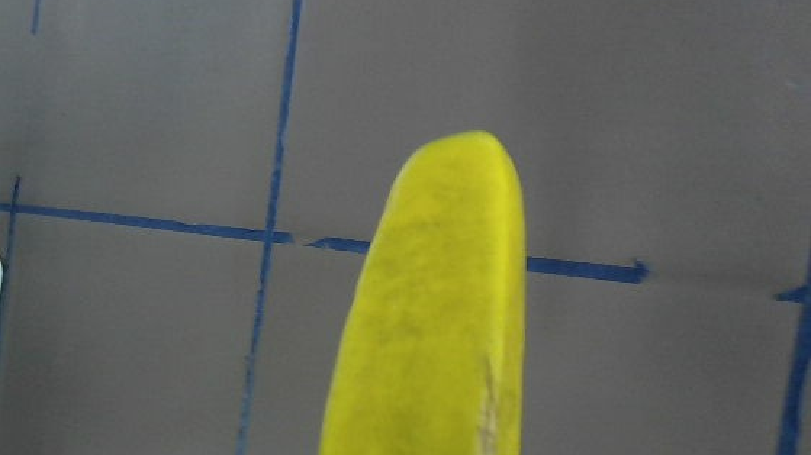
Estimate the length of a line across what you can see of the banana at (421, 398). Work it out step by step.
Real size: about 3.6 cm
Endpoints: (330, 395), (520, 403)
Size in the image = sqrt((520 - 330)^2 + (403 - 395)^2) = 190 px
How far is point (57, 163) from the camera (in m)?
0.76
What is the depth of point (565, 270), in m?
0.45
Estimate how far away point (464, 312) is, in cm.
12.6
